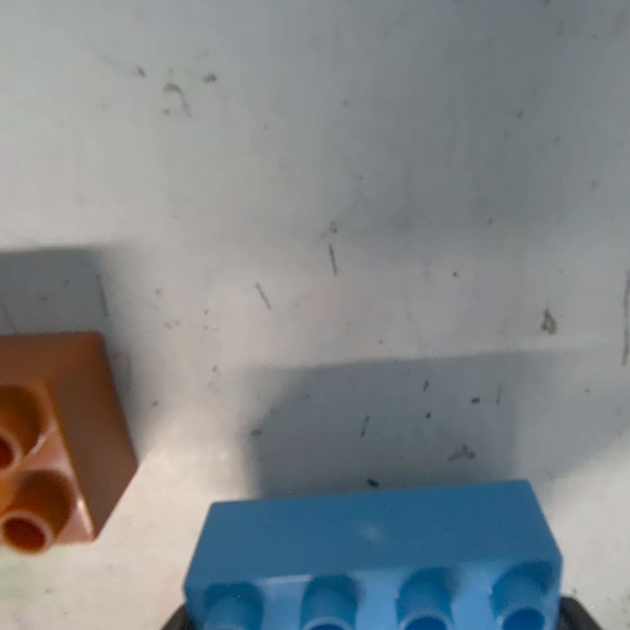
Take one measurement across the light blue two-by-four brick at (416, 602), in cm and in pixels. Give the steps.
Real size ≈ 6.1 cm
Opposite edges: (193, 619), (558, 592)
Size in pixels = sqrt((558 - 193)^2 + (619 - 592)^2) = 366 px
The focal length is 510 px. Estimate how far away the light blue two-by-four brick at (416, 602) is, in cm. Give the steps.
Depth = focal length * real size / size in pixels = 510 * 6.1 / 366 = 8.5 cm
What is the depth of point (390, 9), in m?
0.078
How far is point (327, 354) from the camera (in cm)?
10.0
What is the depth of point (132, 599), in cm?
12.5
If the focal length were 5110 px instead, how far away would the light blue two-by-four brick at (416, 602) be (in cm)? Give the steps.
Depth = focal length * real size / size in pixels = 5110 * 6.1 / 366 = 85.2 cm
